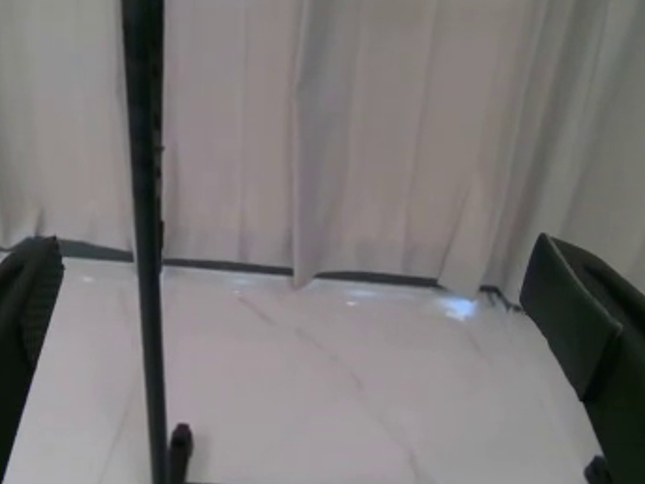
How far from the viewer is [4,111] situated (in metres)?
1.396

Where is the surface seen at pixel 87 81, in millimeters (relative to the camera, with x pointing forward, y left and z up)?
(1350, 535, 366)

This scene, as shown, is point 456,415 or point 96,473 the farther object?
point 456,415

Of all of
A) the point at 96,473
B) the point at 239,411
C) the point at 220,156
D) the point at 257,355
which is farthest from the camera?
the point at 220,156

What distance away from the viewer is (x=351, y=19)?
4.423 ft

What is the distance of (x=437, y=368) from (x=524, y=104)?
0.603 m

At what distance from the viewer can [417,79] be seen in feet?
4.642

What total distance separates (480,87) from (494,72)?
40 mm

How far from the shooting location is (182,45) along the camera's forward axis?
4.448 ft

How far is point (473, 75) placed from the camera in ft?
4.625

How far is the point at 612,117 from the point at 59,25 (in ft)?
4.000

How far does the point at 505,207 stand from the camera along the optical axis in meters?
1.493

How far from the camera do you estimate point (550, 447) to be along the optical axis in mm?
1144

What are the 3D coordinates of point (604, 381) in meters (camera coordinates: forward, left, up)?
(0.180, -0.079, -0.040)

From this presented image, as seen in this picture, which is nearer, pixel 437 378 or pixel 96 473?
pixel 96 473

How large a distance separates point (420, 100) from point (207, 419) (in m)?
0.849

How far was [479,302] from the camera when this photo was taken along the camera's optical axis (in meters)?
1.570

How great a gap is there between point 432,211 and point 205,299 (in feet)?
1.953

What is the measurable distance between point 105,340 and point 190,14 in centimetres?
73.1

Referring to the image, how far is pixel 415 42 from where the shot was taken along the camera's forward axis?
54.29 inches

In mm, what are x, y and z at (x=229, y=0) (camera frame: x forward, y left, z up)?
(1315, 201, 516)

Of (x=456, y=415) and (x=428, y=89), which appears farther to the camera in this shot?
(x=428, y=89)

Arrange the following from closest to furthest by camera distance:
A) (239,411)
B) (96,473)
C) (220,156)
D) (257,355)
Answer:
(96,473), (239,411), (257,355), (220,156)
